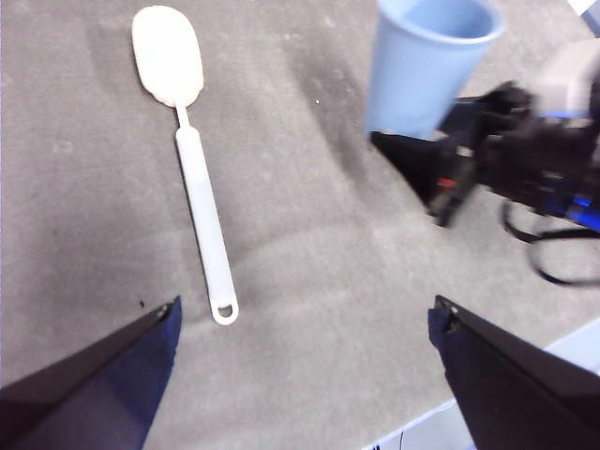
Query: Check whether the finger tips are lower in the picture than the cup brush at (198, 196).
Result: Yes.
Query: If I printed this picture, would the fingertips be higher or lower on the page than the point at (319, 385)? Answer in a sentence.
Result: In the picture, the fingertips appear higher than the point at (319, 385).
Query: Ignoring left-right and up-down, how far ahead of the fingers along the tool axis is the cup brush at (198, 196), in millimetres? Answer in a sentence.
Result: Along the gripper's pointing direction, the cup brush at (198, 196) lies ahead of the fingertips by 210 mm.
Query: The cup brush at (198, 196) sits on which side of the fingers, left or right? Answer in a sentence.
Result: From the hand's current position, the cup brush at (198, 196) is to the left.
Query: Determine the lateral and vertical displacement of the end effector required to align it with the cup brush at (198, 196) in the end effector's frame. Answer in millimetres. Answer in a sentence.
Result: To center the cup brush at (198, 196) on the tool axis, the gripper moves 87 mm left and 25 mm down.
